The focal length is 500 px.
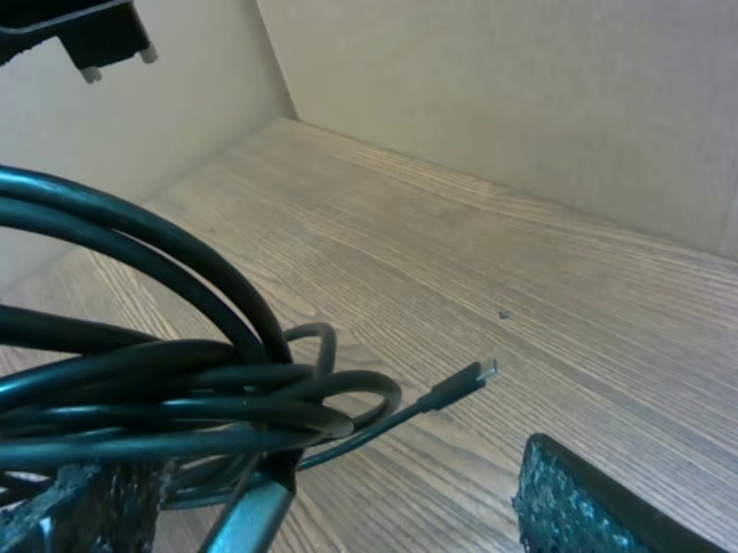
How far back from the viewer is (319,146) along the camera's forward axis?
2.595ft

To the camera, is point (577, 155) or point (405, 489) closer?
point (405, 489)

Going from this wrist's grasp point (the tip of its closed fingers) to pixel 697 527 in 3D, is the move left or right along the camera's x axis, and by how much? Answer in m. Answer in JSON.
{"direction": "right", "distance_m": 0.194}

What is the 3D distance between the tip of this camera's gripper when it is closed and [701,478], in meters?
0.313

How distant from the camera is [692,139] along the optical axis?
0.389m

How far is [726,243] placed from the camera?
41.6 centimetres

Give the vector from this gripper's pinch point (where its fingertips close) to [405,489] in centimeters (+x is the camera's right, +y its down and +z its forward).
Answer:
(3.0, 11.7, 26.1)

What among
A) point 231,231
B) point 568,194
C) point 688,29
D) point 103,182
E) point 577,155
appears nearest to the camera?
point 688,29

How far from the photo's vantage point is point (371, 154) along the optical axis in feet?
2.373

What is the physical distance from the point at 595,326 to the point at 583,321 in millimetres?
10

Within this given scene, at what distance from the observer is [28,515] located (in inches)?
2.38

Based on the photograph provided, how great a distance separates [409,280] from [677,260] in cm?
23.5

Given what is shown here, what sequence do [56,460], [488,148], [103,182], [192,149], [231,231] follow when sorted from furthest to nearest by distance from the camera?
[192,149] → [103,182] → [231,231] → [488,148] → [56,460]

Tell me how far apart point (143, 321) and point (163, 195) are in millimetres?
312

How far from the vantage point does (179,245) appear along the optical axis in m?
0.090

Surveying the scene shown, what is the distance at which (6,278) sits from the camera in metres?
0.743

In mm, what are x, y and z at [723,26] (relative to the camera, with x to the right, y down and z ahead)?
(231, -163, 332)

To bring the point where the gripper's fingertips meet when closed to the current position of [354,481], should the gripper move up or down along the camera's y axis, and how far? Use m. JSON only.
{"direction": "down", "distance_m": 0.118}

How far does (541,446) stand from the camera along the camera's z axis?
0.087 m

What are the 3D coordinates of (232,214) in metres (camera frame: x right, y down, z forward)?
(-0.197, -0.090, 0.713)

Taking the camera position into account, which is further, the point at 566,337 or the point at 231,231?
the point at 231,231

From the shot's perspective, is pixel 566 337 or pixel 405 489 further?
pixel 566 337

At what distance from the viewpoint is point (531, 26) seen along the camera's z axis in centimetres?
43.4

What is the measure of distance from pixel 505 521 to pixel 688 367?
6.79 inches

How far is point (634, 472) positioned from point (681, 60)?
0.941ft

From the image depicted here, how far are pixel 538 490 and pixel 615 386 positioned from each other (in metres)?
0.321

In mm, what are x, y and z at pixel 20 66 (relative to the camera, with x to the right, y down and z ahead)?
(-478, -288, 656)
